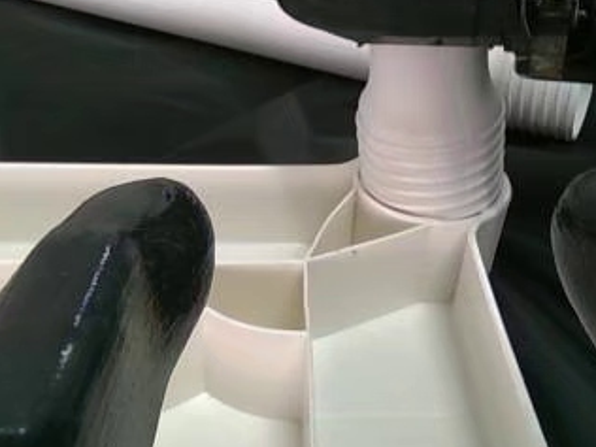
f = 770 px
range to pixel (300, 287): 21 centimeters.
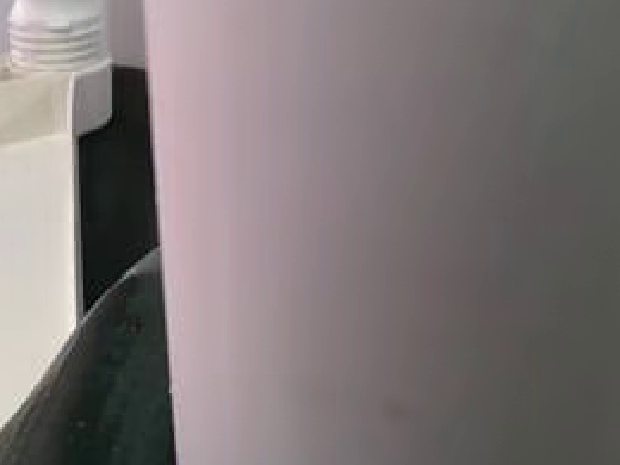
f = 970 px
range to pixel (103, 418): 6 centimeters.
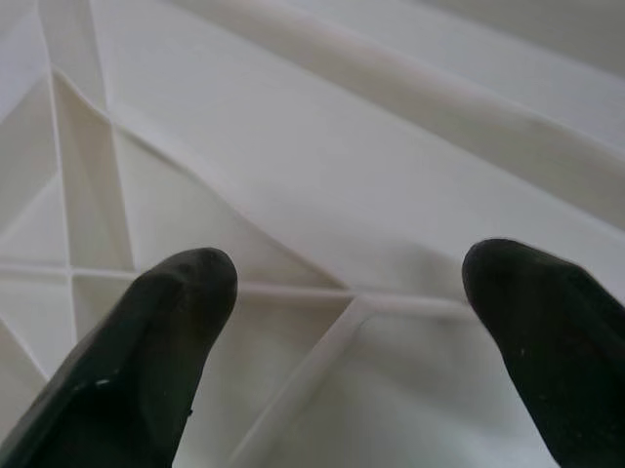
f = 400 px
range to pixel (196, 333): 8 centimeters.
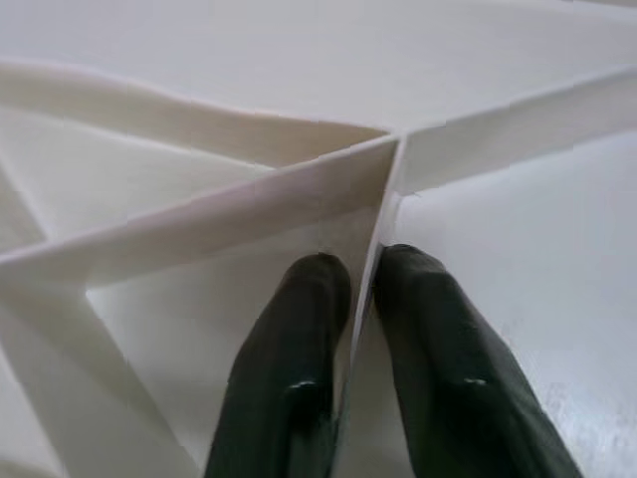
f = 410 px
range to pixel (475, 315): 7 centimeters.
